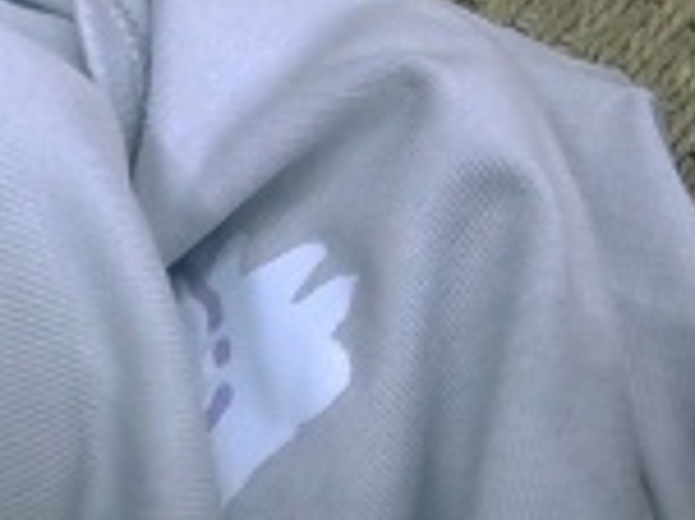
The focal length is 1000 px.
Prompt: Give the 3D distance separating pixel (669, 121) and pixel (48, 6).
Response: About 13.0 cm.

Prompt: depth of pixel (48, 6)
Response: 13.7 cm from the camera.

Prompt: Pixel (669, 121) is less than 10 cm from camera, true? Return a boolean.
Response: False

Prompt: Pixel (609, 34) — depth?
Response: 21.8 cm from the camera.

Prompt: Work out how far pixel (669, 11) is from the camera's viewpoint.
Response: 22.2 cm, roughly.

